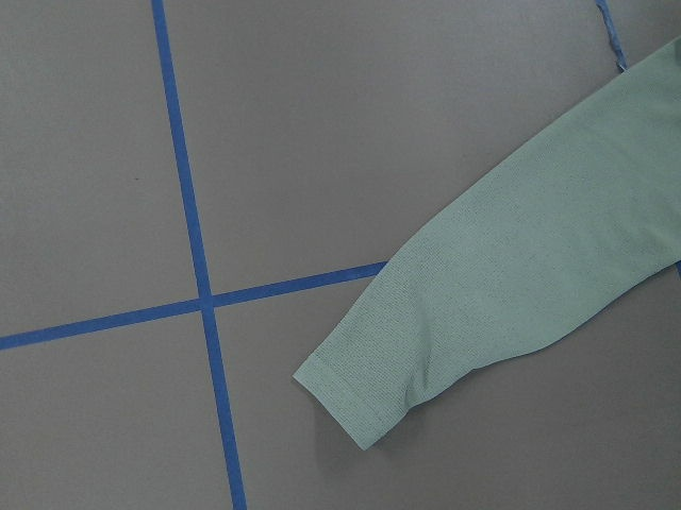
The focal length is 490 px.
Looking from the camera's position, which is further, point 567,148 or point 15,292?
point 567,148

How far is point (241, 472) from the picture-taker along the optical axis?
37.7 cm

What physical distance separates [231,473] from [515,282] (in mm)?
271

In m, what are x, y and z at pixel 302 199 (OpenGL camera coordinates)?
(-0.032, 0.049, -0.413)

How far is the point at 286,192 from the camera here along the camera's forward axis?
16.28 inches

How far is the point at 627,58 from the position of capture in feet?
1.477

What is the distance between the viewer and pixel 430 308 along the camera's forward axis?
1.304 ft

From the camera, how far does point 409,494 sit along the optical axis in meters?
0.380

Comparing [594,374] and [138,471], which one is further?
[594,374]

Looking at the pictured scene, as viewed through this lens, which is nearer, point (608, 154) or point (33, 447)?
point (33, 447)

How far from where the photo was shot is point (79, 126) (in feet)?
1.356

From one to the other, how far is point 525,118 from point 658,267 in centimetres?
16.9

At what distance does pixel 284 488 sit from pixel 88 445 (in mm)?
152

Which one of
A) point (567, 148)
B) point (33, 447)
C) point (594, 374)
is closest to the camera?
point (33, 447)

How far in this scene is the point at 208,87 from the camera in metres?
0.425

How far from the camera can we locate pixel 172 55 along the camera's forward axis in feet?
1.404

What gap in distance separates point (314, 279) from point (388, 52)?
21.3cm

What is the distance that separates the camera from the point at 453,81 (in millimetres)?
437

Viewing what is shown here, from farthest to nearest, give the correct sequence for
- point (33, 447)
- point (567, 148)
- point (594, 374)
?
point (567, 148)
point (594, 374)
point (33, 447)

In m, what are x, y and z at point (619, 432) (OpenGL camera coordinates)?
(0.223, -0.141, -0.395)

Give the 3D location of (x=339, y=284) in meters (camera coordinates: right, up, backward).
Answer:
(-0.001, -0.022, -0.404)

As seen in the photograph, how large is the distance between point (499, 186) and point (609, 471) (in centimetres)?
24.5

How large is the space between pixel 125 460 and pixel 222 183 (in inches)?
9.00
